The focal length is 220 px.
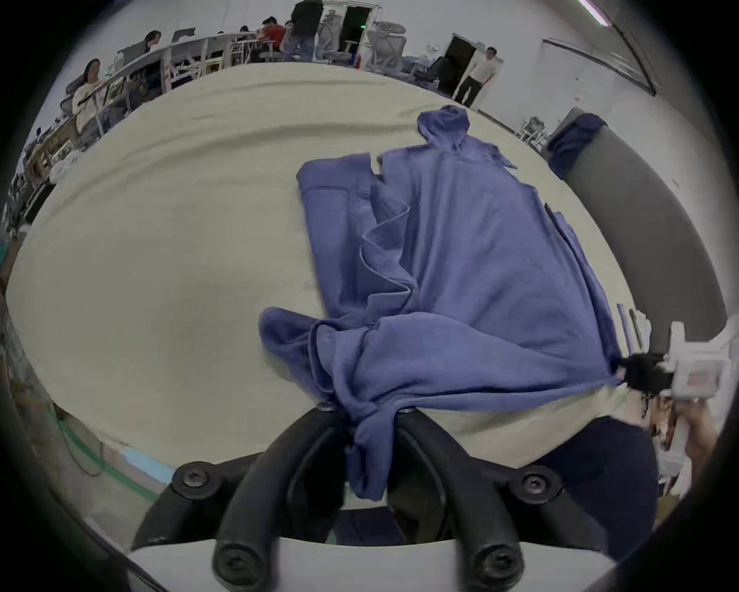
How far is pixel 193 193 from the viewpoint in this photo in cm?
14.4

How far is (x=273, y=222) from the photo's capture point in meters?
0.155

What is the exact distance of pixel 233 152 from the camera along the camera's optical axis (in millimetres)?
175

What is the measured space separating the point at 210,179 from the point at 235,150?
0.184 feet

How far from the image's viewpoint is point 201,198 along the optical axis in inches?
5.72

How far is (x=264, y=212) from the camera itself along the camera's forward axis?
0.507ft

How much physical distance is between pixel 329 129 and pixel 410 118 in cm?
22.4

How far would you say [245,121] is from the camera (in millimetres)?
210

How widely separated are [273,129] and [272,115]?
0.204ft

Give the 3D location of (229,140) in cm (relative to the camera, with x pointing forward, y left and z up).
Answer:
(18.3, 16.9, 18.9)

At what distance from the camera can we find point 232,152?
175 mm

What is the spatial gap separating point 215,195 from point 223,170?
0.037m

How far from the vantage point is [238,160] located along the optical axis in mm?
171

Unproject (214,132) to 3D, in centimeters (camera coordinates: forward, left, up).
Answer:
(18.6, 20.4, 21.8)

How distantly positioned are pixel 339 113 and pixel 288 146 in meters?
0.156

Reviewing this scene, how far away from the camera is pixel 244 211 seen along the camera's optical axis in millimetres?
151

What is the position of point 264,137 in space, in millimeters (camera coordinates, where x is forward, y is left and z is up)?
(198, 126, 192)

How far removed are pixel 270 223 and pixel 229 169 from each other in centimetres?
9.1
